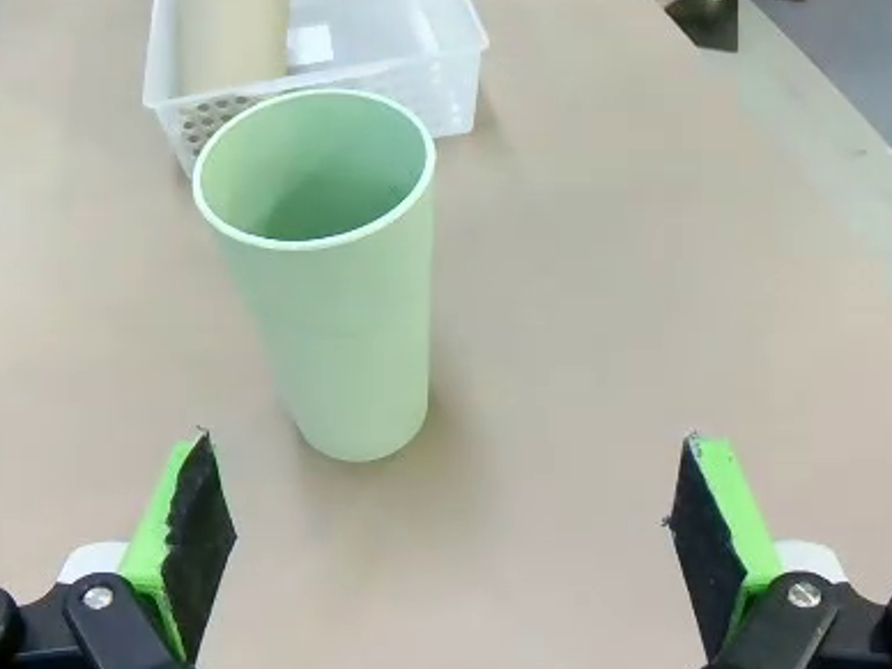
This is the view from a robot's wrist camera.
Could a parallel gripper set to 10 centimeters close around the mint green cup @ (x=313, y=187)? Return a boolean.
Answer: true
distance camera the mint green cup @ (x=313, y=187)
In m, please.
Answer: 0.343 meters
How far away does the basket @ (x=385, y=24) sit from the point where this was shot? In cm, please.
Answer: 65.9 centimeters
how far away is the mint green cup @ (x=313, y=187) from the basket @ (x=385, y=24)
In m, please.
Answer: 0.347 meters
